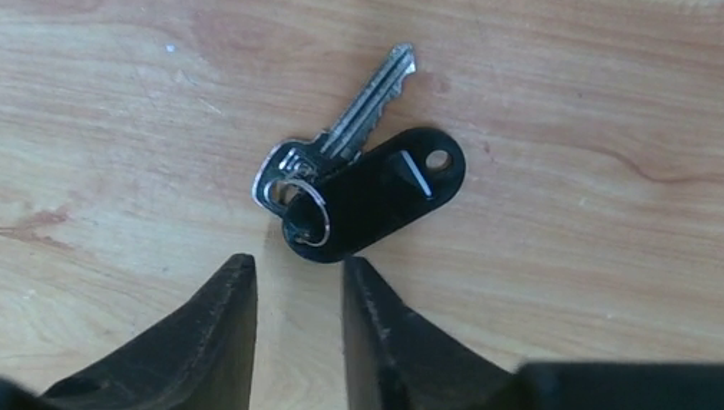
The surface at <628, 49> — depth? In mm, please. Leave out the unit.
148

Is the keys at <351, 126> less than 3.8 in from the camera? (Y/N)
N.

